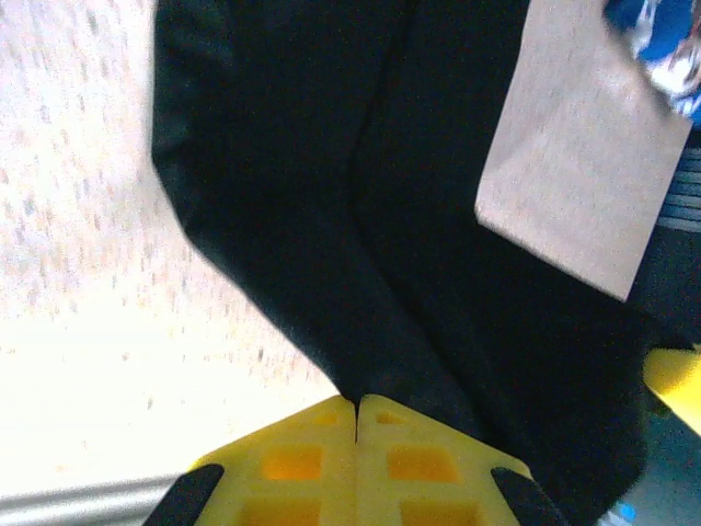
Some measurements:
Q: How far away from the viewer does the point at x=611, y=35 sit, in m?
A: It's 0.408 metres away.
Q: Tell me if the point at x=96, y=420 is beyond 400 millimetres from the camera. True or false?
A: False
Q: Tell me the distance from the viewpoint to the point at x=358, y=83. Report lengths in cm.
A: 23.7 centimetres from the camera.
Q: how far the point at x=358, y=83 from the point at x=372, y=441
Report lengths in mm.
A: Approximately 211 millimetres.
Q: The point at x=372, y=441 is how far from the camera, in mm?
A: It's 70 millimetres away.
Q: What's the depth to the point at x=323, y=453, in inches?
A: Maybe 2.7 inches.
